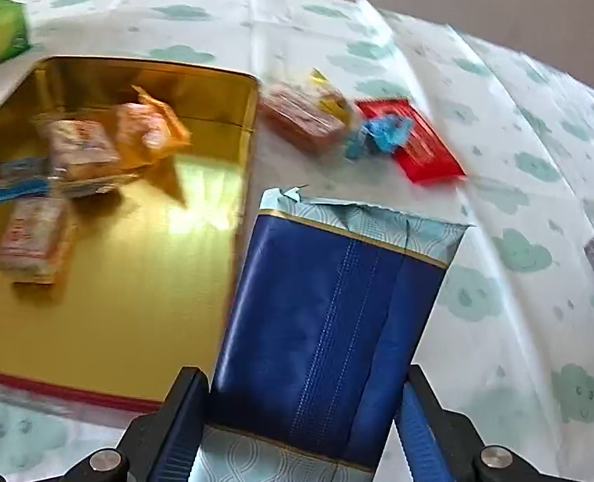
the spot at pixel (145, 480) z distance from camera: 7 centimetres
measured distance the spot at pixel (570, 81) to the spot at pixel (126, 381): 88 centimetres
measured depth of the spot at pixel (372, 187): 32 centimetres
